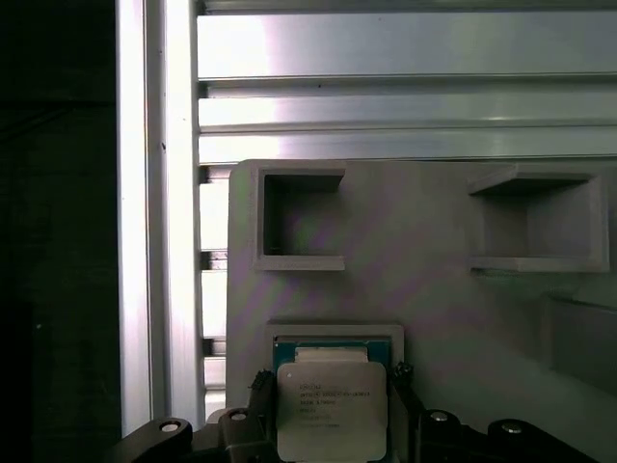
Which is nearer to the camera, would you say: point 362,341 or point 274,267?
point 274,267
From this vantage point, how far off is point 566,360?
~6.3 in
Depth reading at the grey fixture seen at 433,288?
~6.8 in
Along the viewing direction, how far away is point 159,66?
~7.1 in
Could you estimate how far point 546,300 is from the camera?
~6.8 in
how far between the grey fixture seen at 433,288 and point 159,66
~6.5 in
